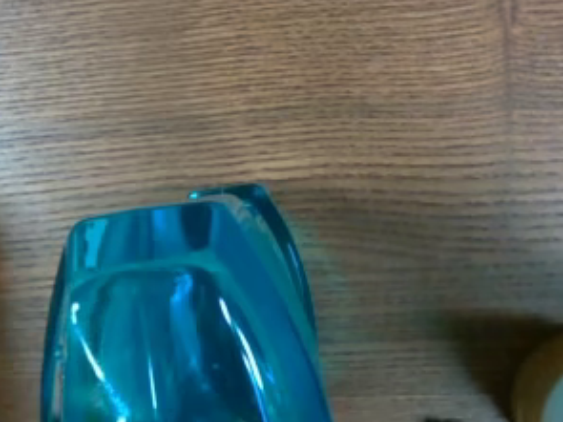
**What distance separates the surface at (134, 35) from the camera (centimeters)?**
20.0 cm or so.

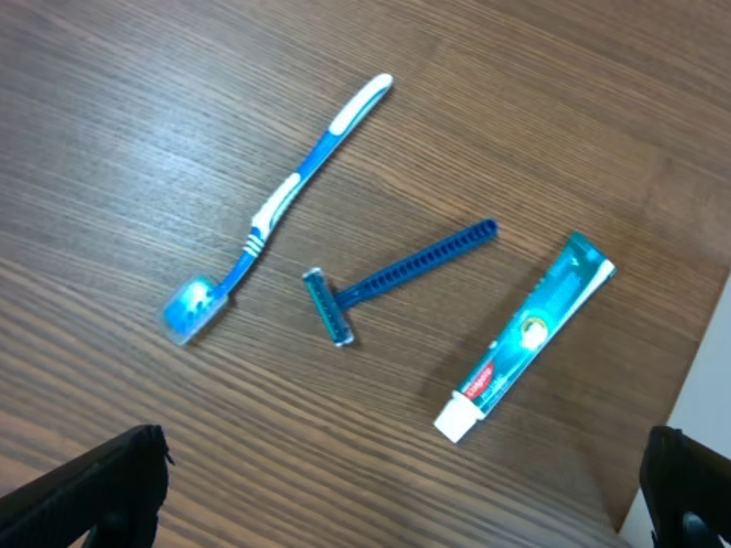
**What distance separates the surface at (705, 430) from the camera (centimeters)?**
26.5 cm or so.

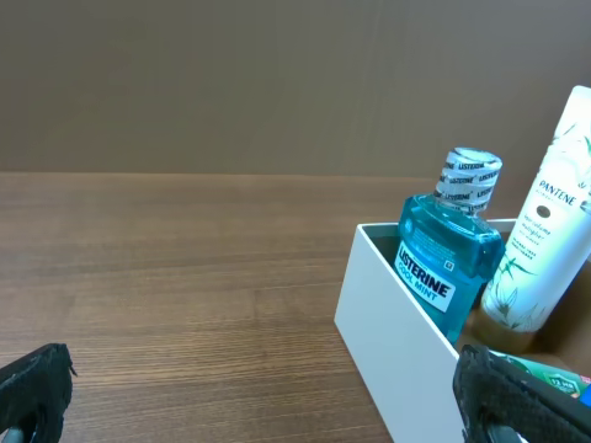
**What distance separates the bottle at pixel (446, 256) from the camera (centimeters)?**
26.4 cm or so.

